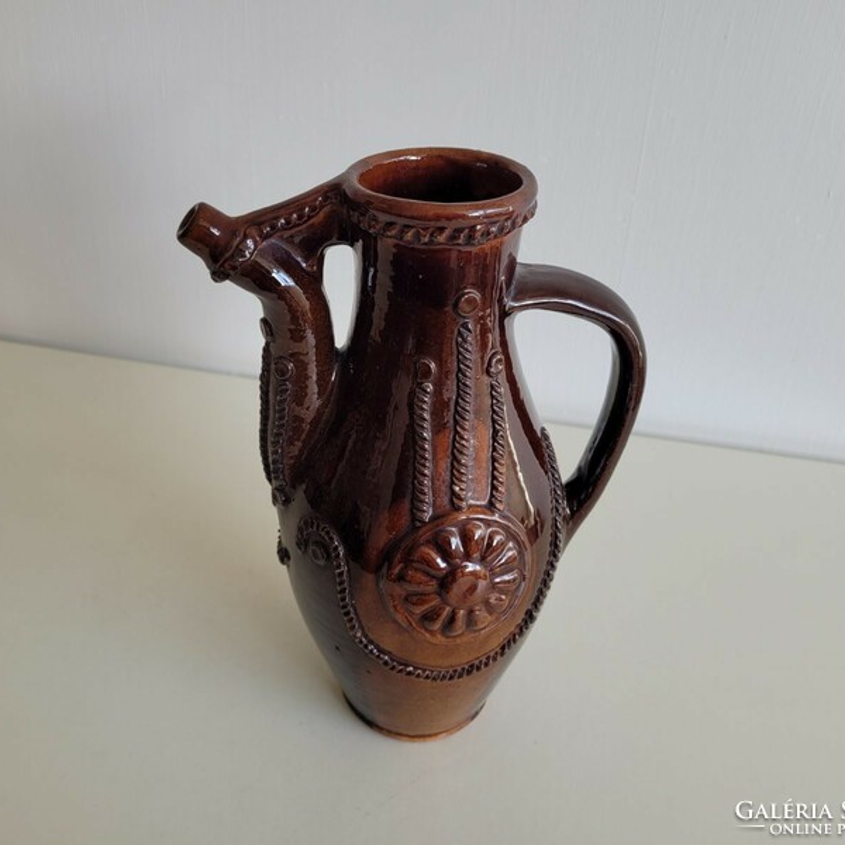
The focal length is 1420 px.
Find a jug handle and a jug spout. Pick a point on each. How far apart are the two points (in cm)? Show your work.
Jug handle: at (620, 379), depth ~ 62.1 cm
Jug spout: at (288, 313), depth ~ 58.3 cm
Offset across the image ~ 14.5 cm
Depth offset = 62.1 - 58.3 = 3.8 cm
Total distance = sqrt(offset across the image**2 + depth offset**2) = sqrt(14.5**2 + 3.8**2) = 15.0 cm
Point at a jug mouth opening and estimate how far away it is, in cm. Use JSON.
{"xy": [441, 186], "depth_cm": 60.7}
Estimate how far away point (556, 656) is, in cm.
70.8
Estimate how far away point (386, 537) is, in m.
0.57
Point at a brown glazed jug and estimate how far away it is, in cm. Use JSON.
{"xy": [416, 423], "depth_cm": 55.9}
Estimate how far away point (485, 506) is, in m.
0.57
